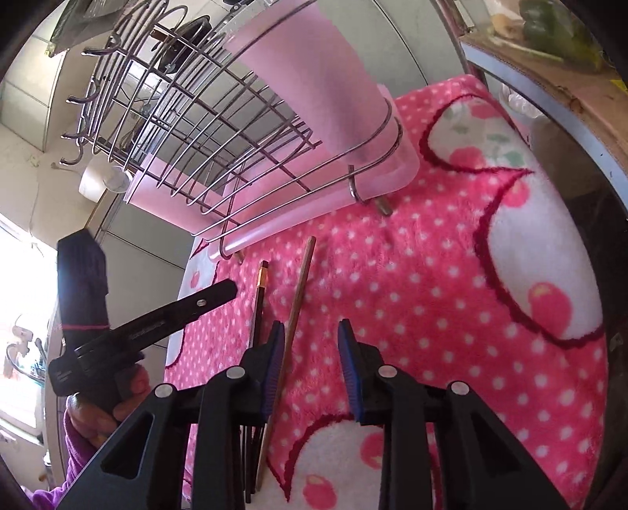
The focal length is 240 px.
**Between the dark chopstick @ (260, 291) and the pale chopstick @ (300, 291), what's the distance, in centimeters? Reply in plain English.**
That's roughly 5.4 centimetres.

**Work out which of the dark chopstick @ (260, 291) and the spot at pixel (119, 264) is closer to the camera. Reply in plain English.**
The dark chopstick @ (260, 291) is nearer.

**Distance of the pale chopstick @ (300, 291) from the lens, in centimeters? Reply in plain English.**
About 20.4 centimetres from the camera.

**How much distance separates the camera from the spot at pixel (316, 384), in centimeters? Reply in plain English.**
Somewhere near 16.4 centimetres.

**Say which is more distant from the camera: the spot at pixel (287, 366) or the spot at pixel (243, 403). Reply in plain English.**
The spot at pixel (287, 366).

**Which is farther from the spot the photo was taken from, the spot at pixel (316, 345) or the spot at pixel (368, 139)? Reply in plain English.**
The spot at pixel (316, 345) sits farther back.

